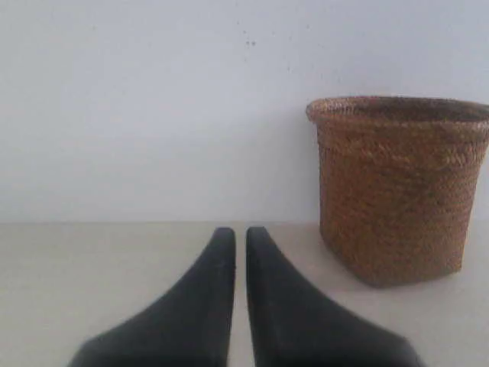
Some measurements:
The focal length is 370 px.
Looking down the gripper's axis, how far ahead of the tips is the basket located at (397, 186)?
about 32.8 cm

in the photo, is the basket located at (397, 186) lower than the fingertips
no

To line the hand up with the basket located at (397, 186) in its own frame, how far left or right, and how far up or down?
right: 18.9 cm / down: 11.6 cm

